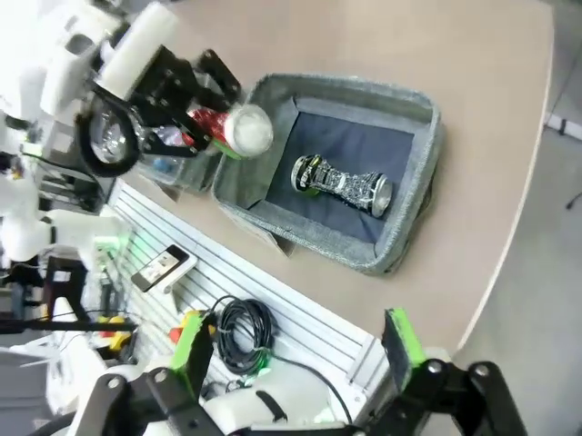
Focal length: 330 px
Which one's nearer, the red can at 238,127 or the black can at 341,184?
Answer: The red can sits closer.
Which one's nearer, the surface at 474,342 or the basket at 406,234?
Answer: The basket at 406,234 sits closer.
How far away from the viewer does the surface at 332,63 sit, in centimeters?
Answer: Depth: 51.5 centimeters.
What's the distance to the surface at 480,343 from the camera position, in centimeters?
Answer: About 108.1 centimeters from the camera.
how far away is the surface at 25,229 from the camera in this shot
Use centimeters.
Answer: Estimated at 70.2 centimeters.
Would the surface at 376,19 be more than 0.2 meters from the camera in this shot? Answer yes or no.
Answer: yes
